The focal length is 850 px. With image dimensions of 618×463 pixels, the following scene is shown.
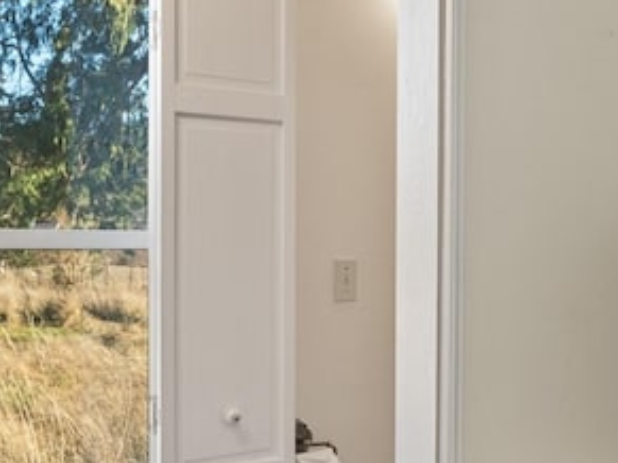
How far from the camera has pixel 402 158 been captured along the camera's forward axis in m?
1.48

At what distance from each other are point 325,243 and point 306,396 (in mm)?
419

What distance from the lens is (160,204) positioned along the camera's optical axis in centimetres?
184

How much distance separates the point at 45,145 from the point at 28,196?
5.0 inches

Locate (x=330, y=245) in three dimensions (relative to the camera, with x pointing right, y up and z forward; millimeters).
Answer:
(62, -38, 2339)

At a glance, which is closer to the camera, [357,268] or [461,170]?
[461,170]

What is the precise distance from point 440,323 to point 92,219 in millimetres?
1080

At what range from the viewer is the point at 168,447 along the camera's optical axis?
6.01ft

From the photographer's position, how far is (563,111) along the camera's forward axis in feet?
4.96

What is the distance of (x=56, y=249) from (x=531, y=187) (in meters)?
1.17

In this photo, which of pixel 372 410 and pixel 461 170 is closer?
pixel 461 170

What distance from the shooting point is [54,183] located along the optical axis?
2.11 metres

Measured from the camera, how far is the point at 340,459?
2355mm

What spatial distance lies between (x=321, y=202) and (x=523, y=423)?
103 cm

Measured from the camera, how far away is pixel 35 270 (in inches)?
82.1

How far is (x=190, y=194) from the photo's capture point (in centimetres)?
188

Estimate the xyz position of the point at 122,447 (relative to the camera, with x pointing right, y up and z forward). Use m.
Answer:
(-0.46, -0.54, 2.21)

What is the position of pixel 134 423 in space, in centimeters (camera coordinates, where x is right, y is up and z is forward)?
(-43, -49, 223)

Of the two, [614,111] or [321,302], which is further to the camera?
[321,302]

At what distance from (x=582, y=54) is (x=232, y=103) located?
776 mm

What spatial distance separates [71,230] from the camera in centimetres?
213
